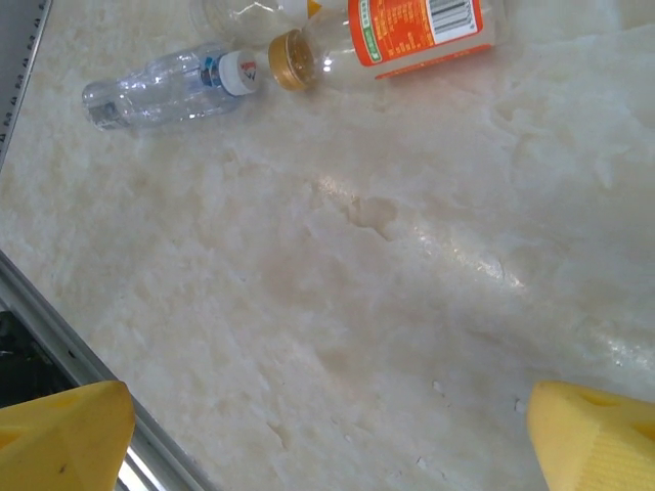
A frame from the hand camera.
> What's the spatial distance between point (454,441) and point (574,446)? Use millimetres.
209 millimetres
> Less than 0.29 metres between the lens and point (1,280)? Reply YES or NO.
NO
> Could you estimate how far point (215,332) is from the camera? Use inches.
14.2 inches
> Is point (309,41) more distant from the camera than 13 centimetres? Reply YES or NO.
YES
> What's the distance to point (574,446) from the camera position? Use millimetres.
78 millimetres
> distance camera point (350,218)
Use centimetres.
30.4 centimetres
